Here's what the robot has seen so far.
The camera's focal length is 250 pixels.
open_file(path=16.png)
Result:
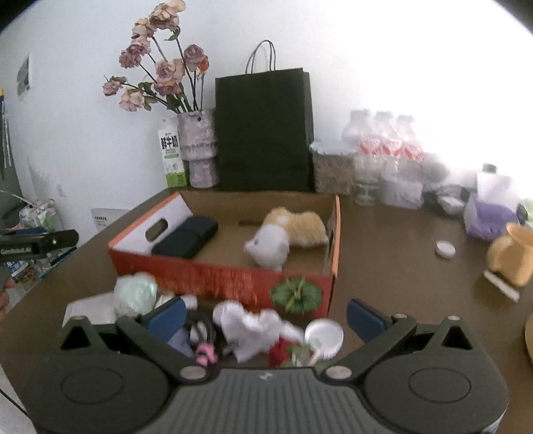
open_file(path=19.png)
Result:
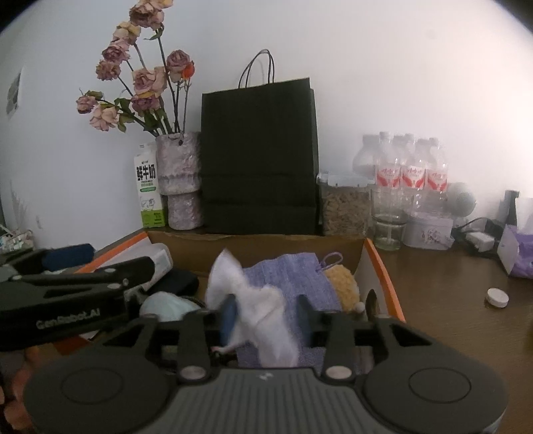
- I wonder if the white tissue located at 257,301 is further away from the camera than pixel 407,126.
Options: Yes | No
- No
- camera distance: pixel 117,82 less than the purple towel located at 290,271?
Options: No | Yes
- No
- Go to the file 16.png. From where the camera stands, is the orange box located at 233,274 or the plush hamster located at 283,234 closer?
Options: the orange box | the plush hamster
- the orange box
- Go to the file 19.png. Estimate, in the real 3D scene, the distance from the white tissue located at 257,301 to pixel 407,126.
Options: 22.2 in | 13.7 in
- 22.2 in
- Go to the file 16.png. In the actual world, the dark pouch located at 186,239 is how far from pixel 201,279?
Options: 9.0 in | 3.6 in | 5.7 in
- 5.7 in
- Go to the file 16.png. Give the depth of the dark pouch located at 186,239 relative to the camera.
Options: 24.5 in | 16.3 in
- 16.3 in
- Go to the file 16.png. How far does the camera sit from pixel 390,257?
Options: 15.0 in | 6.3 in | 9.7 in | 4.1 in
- 15.0 in
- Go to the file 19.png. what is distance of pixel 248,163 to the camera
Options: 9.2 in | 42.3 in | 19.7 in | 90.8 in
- 19.7 in
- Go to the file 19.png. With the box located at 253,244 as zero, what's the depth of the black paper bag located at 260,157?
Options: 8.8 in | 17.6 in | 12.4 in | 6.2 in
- 6.2 in
